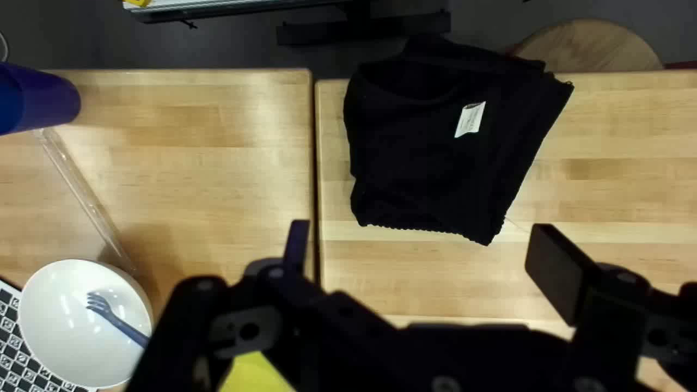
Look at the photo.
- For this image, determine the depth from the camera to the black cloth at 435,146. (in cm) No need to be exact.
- 44 cm
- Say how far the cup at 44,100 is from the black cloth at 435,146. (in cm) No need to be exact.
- 45 cm
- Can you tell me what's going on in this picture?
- A dark gripper hovers over light wooden tabletops holding a folded black cloth with a white tag, a white bowl with a fork in it, and a blue cup at the edge.
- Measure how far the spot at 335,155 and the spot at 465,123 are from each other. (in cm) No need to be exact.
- 17 cm
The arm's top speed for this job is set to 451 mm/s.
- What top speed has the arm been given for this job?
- The arm's top speed is set to 451 mm/s.
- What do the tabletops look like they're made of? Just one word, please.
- Wood
